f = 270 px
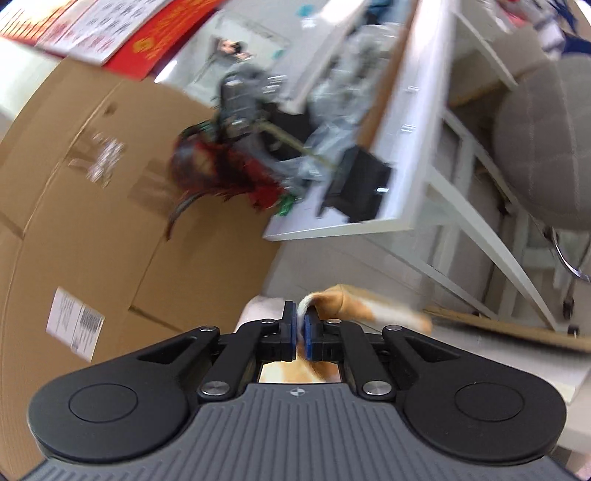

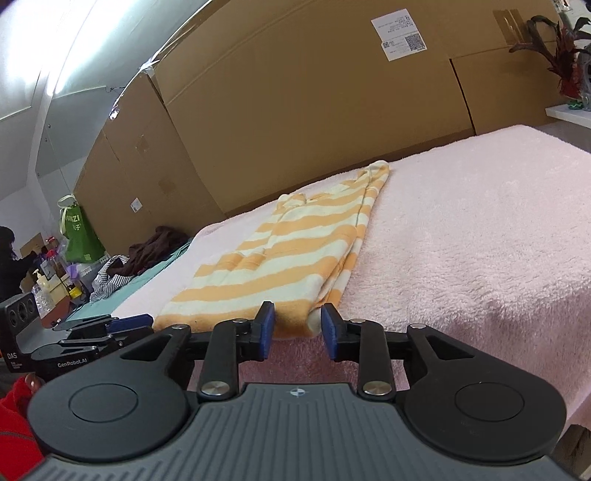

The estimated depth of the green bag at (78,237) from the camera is one thousand one hundred forty-nine millimetres.
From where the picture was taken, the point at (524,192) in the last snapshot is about one hundred eighty millimetres away.
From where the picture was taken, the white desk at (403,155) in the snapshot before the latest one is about one hundred sixty-seven millimetres away.
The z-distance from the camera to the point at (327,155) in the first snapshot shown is two hundred sixty-two millimetres.
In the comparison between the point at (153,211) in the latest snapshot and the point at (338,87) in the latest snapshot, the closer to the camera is the point at (338,87) in the latest snapshot.
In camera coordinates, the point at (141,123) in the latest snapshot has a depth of seven hundred two millimetres.
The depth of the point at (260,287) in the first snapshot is four hundred sixteen millimetres.
